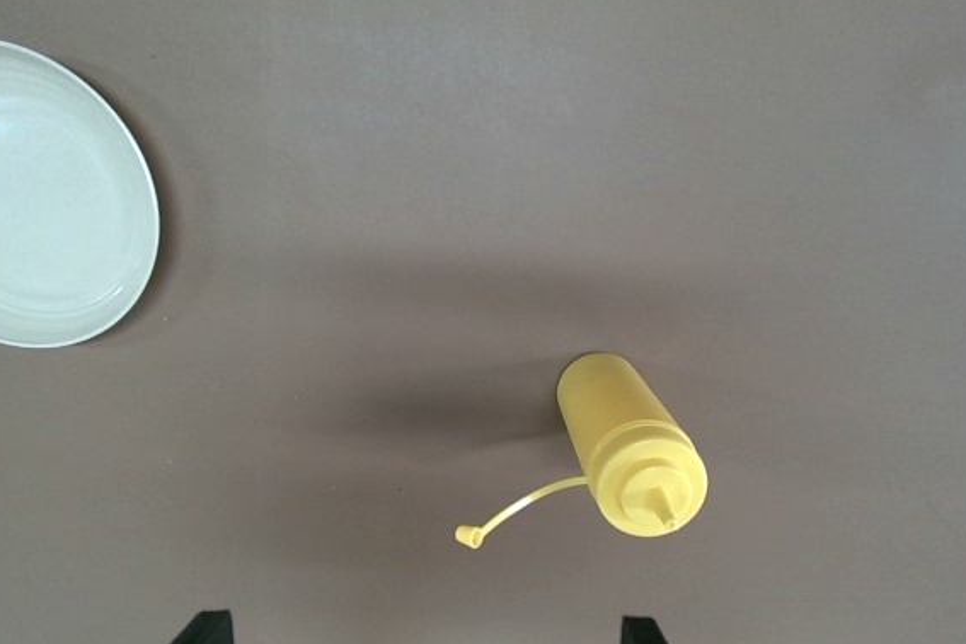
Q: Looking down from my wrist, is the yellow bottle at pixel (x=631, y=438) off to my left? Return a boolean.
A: False
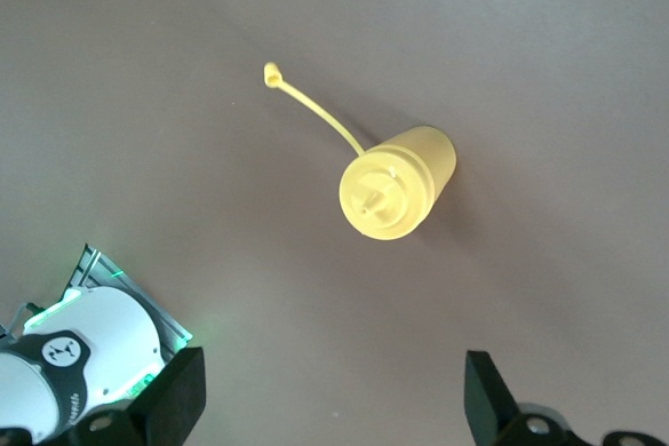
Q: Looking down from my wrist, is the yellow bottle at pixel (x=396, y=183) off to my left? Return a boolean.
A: False
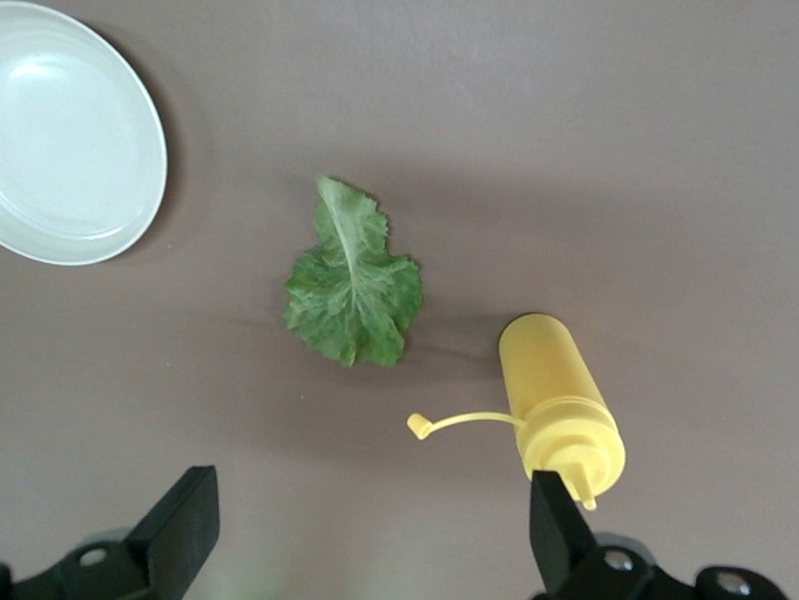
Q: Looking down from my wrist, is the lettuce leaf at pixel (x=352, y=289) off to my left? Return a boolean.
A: True
